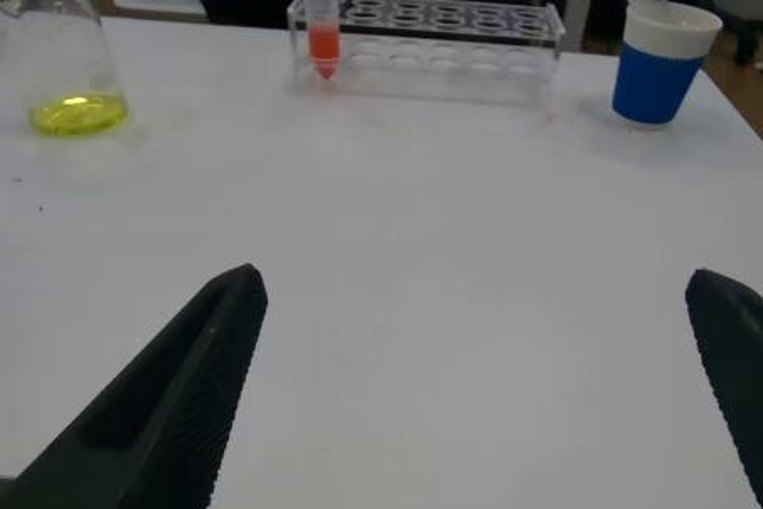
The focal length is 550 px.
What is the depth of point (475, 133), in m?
0.472
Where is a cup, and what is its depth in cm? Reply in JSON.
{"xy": [669, 34], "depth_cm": 43.3}
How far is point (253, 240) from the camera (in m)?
0.350
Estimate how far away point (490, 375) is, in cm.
28.4
